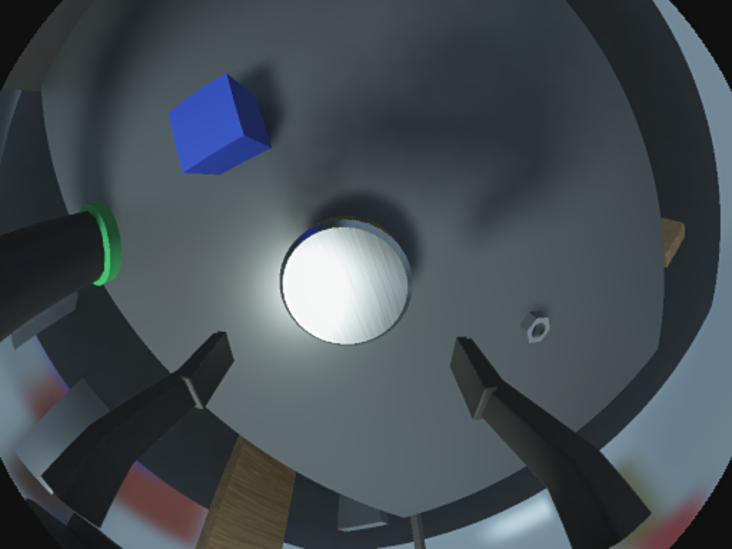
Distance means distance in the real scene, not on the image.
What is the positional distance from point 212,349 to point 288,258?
0.247 ft

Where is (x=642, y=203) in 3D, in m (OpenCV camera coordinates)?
(0.331, -0.085, 0.165)

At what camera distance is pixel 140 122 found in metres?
0.139

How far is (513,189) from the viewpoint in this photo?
0.168 m

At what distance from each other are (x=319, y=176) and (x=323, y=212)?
0.026 meters

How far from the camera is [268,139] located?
0.153 metres

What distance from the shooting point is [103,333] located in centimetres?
115.7

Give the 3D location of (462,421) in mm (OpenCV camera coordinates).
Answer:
(111, 168, 244)

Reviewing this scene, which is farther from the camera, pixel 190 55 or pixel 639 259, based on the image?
pixel 639 259

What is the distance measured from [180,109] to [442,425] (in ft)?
1.203

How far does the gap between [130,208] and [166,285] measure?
0.086 meters

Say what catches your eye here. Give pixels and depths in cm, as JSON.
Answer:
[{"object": "nut", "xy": [538, 330], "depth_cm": 20.1}, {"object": "can", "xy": [346, 280], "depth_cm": 15.2}, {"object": "block", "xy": [218, 127], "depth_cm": 11.0}]

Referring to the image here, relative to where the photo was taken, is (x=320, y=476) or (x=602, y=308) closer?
(x=602, y=308)

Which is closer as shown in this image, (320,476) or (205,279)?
(205,279)

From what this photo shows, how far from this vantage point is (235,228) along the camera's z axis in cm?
17.5

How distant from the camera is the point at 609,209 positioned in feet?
0.556

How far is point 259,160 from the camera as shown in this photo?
160 mm

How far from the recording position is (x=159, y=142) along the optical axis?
148 mm
